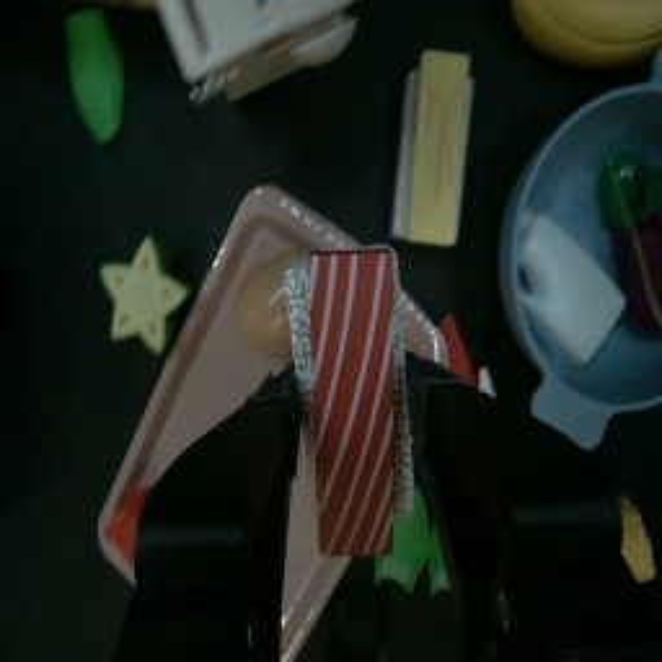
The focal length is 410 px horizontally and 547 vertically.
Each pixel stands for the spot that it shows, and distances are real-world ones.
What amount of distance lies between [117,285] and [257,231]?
8.6 cm

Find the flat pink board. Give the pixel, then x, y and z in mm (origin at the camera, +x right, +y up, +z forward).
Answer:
[213,389], at (-79, -30, 269)

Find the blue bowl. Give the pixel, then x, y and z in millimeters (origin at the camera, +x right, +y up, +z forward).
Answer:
[601, 259], at (161, 31, 241)

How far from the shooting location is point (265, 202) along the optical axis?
24.9 centimetres

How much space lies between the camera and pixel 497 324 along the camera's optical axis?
0.836 ft

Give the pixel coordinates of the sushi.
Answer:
[350, 389]

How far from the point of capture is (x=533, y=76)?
0.797 feet

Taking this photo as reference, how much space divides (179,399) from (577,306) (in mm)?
246

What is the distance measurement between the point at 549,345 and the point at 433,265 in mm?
75

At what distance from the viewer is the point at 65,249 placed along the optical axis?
0.887ft

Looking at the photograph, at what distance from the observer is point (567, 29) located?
0.21m

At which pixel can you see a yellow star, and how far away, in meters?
(143, 293), 0.239 meters

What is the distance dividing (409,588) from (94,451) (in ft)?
0.74

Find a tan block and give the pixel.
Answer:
[438,143]

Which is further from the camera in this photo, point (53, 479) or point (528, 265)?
point (53, 479)

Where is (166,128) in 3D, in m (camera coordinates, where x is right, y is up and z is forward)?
(-0.107, 0.097, 0.260)

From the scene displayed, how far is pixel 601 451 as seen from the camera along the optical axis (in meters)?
0.26

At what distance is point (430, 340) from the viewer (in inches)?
9.71

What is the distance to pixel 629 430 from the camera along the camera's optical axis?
253 mm

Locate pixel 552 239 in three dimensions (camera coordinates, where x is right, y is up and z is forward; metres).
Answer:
(0.122, 0.038, 0.225)
